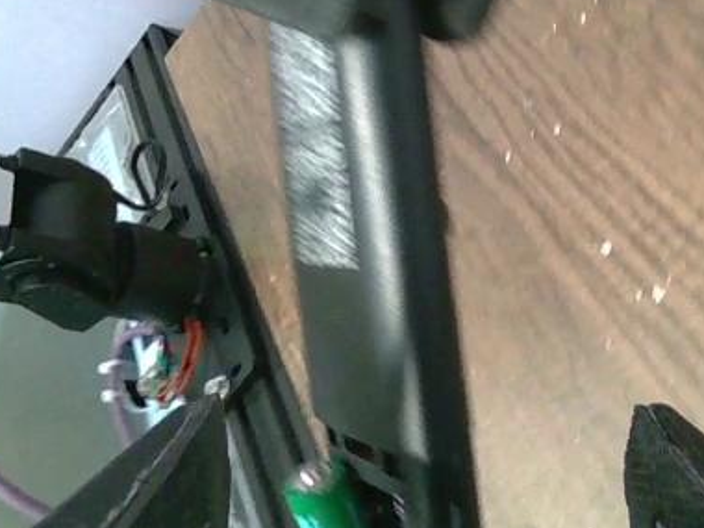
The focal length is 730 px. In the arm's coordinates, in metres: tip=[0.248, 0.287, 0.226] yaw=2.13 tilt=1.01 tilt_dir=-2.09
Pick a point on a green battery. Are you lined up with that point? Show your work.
Green battery: at (319, 493)
Spot straight below the gripper: (484, 450)
Gap right in the picture ≈ -0.028 m
Gap up in the picture ≈ -0.006 m
Picture right, in the arm's axes = (cos(yaw), sin(yaw)) = (cos(2.13), sin(2.13)) = (-0.531, 0.848)
Picture up, in the arm's axes = (-sin(yaw), cos(yaw)) = (-0.848, -0.531)
Move = gap right × picture right + gap up × picture up = -0.028 × (-0.531, 0.848) + (-0.006) × (-0.848, -0.531) = (0.020, -0.021) m
Goal = tip + move = (0.248, 0.287) + (0.020, -0.021) = (0.268, 0.266) m
Distance to move = √(0.020² + (-0.021)²) = 0.029 m
Lined up (within 0.02 m)? 0.029 ≥ 0.02, so no
